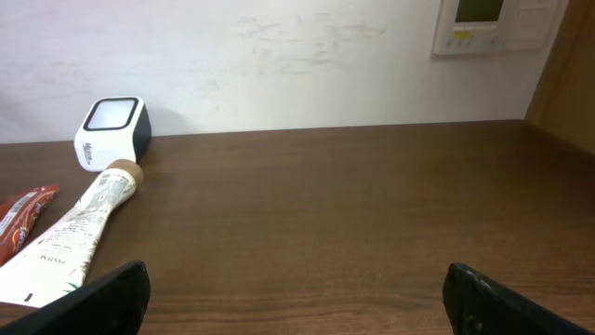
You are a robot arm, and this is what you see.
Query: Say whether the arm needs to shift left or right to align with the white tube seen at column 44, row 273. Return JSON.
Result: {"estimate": "left"}
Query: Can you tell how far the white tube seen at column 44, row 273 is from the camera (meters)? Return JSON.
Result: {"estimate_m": 0.281}
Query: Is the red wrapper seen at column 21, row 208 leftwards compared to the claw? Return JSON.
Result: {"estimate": true}
